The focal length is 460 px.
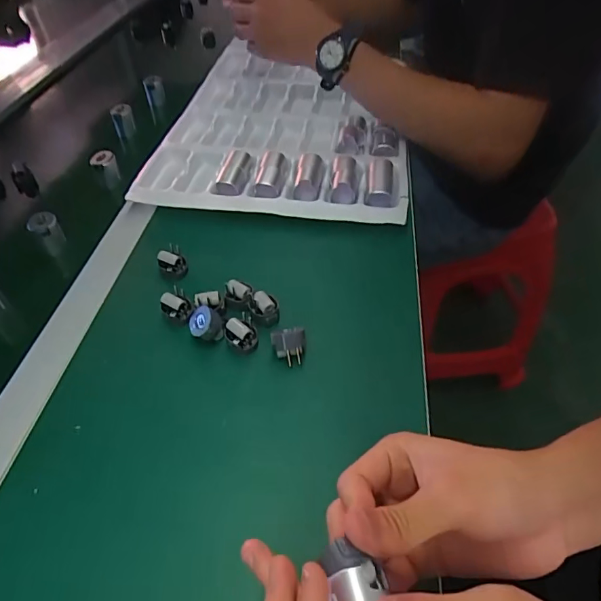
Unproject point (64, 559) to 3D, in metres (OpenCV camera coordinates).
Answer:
(-0.157, 0.173, 0.309)

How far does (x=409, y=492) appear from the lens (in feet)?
0.869

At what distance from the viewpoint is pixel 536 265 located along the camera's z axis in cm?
95.1

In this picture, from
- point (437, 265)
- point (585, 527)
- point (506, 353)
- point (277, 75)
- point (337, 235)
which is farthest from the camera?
point (506, 353)

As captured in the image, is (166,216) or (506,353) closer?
(166,216)

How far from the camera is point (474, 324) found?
1274 millimetres

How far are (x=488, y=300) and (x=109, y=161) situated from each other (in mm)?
1034

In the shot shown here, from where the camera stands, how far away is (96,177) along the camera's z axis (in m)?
0.571

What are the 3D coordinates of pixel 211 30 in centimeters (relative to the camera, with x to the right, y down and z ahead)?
(-18.1, -55.1, 94.8)

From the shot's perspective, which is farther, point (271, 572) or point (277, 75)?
point (277, 75)

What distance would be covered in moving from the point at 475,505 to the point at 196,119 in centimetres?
61.8

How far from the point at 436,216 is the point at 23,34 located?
1.225 metres

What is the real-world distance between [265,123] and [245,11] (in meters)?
0.148

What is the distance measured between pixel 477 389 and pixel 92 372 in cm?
95.5

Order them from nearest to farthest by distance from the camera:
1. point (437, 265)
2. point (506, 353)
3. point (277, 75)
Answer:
point (277, 75), point (437, 265), point (506, 353)

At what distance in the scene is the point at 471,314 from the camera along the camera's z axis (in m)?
1.268

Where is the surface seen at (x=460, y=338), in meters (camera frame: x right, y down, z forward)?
(0.444, 0.106, 1.288)

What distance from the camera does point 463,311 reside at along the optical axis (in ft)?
4.143

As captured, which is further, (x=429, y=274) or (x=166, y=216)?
(x=429, y=274)

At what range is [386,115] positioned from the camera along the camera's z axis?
561mm

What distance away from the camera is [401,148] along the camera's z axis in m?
0.577

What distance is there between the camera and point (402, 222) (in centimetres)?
48.6
